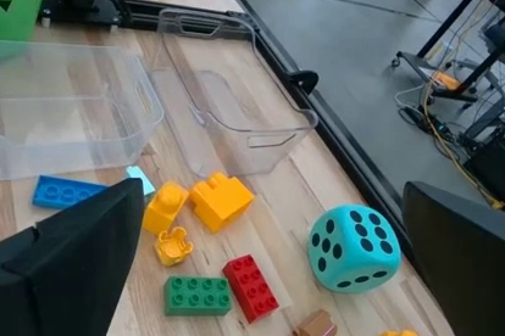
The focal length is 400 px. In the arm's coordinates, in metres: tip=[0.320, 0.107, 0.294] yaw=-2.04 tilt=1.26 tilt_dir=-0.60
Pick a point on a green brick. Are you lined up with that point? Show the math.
Green brick: at (195, 295)
Spot straight below the gripper: below the picture
Error right in the picture ≈ 0.062 m
Error up in the picture ≈ 0.122 m
Picture right, in the arm's axes = (cos(yaw), sin(yaw)) = (cos(-2.04), sin(-2.04)) = (-0.452, -0.892)
Picture up, in the arm's axes = (-sin(yaw), cos(yaw)) = (0.892, -0.452)
Move = error right × picture right + error up × picture up = 0.062 × (-0.452, -0.892) + 0.122 × (0.892, -0.452) = (0.081, -0.110) m
Target = tip + move = (0.320, 0.107) + (0.081, -0.110) = (0.401, -0.003) m
Length of the move = √(0.081² + (-0.110)²) = 0.137 m
Lined up (within 0.02 m)? 0.137 ≥ 0.02, so no
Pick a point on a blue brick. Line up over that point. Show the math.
Blue brick: at (60, 192)
Spot straight below the gripper: below the picture
Error right in the picture ≈ -0.095 m
Error up in the picture ≈ 0.205 m
Picture right, in the arm's axes = (cos(yaw), sin(yaw)) = (cos(-2.04), sin(-2.04)) = (-0.452, -0.892)
Picture up, in the arm's axes = (-sin(yaw), cos(yaw)) = (0.892, -0.452)
Move = error right × picture right + error up × picture up = -0.095 × (-0.452, -0.892) + 0.205 × (0.892, -0.452) = (0.226, -0.008) m
Target = tip + move = (0.320, 0.107) + (0.226, -0.008) = (0.546, 0.099) m
Length of the move = √(0.226² + (-0.008)²) = 0.226 m
Lined up already (within 0.02 m)? 0.226 ≥ 0.02, so no
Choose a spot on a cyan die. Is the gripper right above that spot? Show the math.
Cyan die: at (353, 241)
Spot straight below the gripper: below the picture
Error right in the picture ≈ 0.227 m
Error up in the picture ≈ 0.191 m
Picture right, in the arm's axes = (cos(yaw), sin(yaw)) = (cos(-2.04), sin(-2.04)) = (-0.452, -0.892)
Picture up, in the arm's axes = (-sin(yaw), cos(yaw)) = (0.892, -0.452)
Move = error right × picture right + error up × picture up = 0.227 × (-0.452, -0.892) + 0.191 × (0.892, -0.452) = (0.068, -0.289) m
Target = tip + move = (0.320, 0.107) + (0.068, -0.289) = (0.388, -0.182) m
Length of the move = √(0.068² + (-0.289)²) = 0.297 m
Lined up (within 0.02 m)? 0.297 ≥ 0.02, so no
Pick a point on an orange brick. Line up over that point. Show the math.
Orange brick: at (220, 195)
Spot straight below the gripper: below the picture
Error right in the picture ≈ 0.078 m
Error up in the picture ≈ 0.246 m
Picture right, in the arm's axes = (cos(yaw), sin(yaw)) = (cos(-2.04), sin(-2.04)) = (-0.452, -0.892)
Picture up, in the arm's axes = (-sin(yaw), cos(yaw)) = (0.892, -0.452)
Move = error right × picture right + error up × picture up = 0.078 × (-0.452, -0.892) + 0.246 × (0.892, -0.452) = (0.184, -0.181) m
Target = tip + move = (0.320, 0.107) + (0.184, -0.181) = (0.504, -0.074) m
Length of the move = √(0.184² + (-0.181)²) = 0.258 m
Lined up already (within 0.02 m)? 0.258 ≥ 0.02, so no
